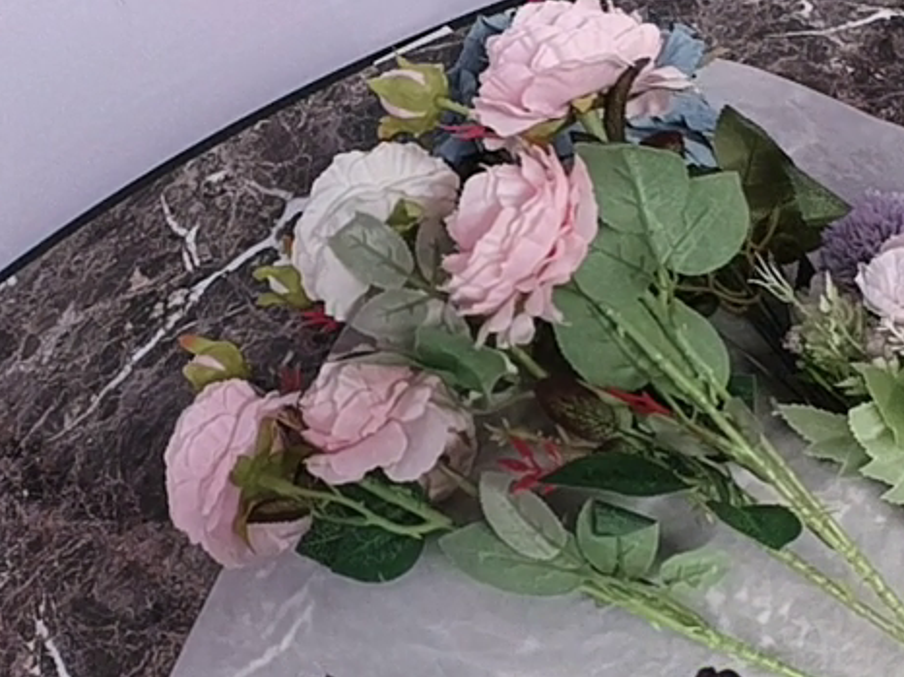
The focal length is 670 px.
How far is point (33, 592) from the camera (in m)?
0.272
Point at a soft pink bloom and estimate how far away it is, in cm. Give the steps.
Location: (524, 227)
Edge pixels: (484, 317), (552, 152)
Apparent span = √((552 − 484)² + (317 − 152)²) = 178 px
Real span ≈ 5.8 cm
Depth = focal length × real span / apparent span = 670 × 5.8 / 178 = 21.8 cm
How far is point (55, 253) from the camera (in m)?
0.362
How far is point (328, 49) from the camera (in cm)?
40.4
